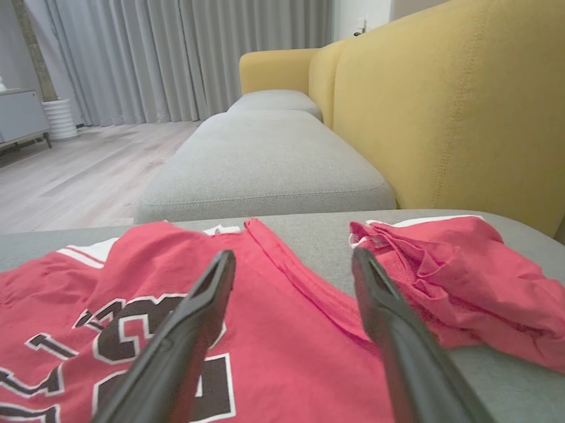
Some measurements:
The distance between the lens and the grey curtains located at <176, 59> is 330 cm.
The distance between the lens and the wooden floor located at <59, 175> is 187 cm.
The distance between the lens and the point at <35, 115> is 241 cm.
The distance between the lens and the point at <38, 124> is 245 cm.
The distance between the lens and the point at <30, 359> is 19 cm.
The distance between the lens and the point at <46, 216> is 133 cm.
